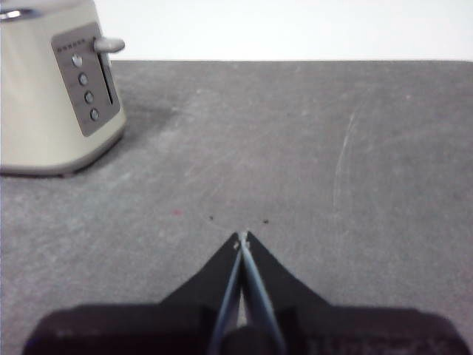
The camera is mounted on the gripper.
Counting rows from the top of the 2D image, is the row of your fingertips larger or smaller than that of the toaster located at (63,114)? The row number is larger for the fingertips.
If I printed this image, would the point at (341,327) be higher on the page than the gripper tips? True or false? False.
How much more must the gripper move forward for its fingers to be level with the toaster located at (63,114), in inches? About 9.6 inches along the axis.
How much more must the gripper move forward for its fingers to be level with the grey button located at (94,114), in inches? About 11.0 inches along the axis.
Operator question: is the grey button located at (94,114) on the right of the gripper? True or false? false
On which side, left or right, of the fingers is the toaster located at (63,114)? Left, as far as I can tell.
